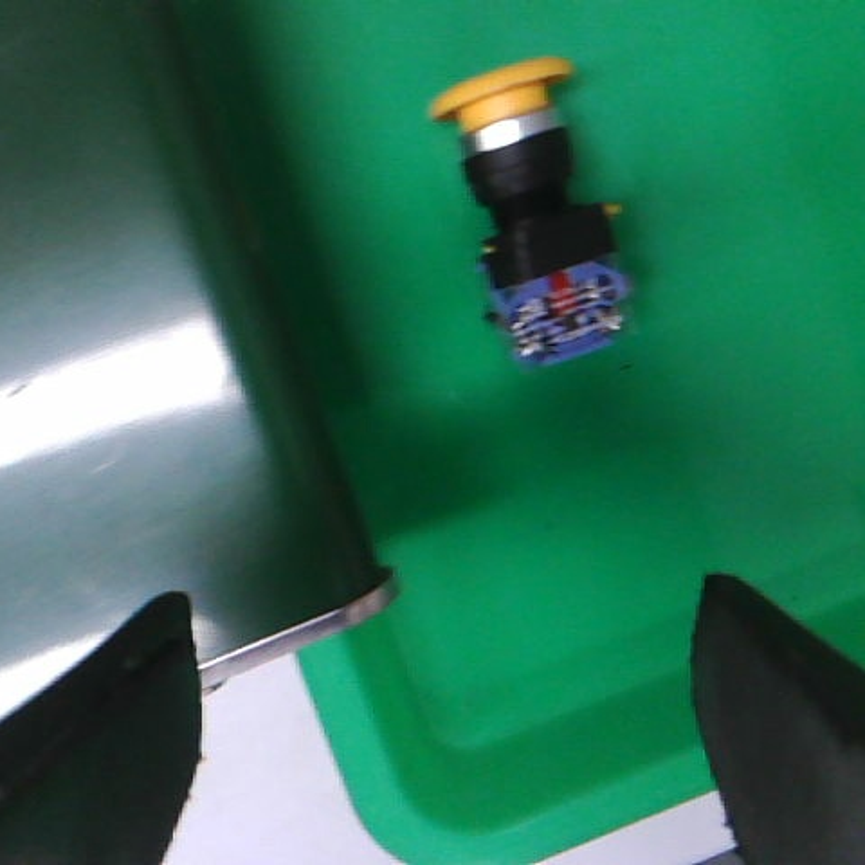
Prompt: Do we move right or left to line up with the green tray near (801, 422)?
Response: right

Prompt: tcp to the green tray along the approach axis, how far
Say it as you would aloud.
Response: sixteen centimetres

